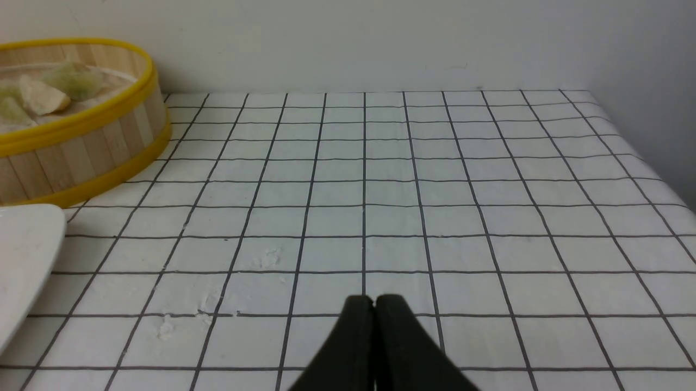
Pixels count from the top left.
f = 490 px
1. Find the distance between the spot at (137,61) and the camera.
0.512 m.
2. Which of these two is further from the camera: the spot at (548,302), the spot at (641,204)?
The spot at (641,204).
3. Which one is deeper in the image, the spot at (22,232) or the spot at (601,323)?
The spot at (22,232).
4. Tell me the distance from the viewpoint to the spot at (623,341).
0.302 m.
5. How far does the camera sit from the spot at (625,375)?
0.284 m.
